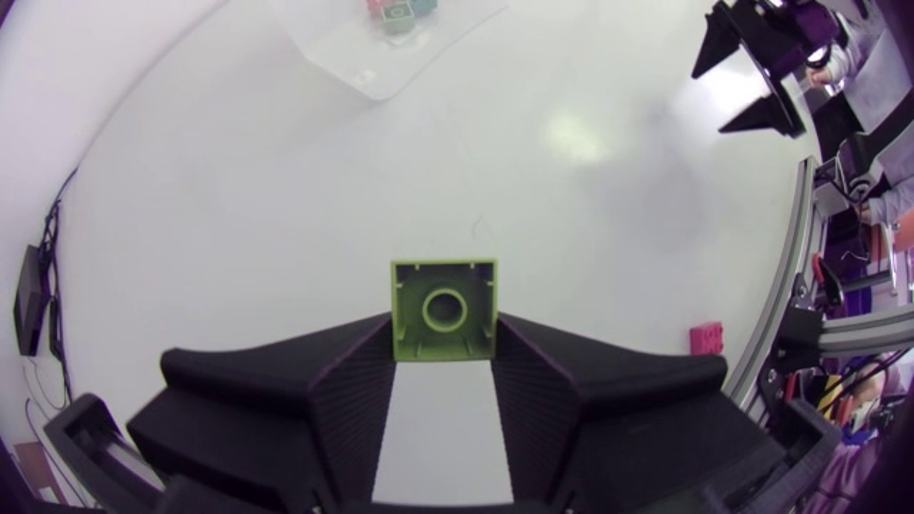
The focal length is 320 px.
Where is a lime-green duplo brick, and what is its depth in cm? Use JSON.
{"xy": [444, 309], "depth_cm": 10.2}
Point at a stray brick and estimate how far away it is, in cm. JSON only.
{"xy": [706, 339], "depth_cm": 21.9}
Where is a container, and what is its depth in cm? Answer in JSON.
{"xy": [350, 57], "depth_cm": 30.2}
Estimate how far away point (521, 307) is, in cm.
24.3
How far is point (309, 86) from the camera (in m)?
0.29
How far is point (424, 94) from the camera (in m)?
0.29
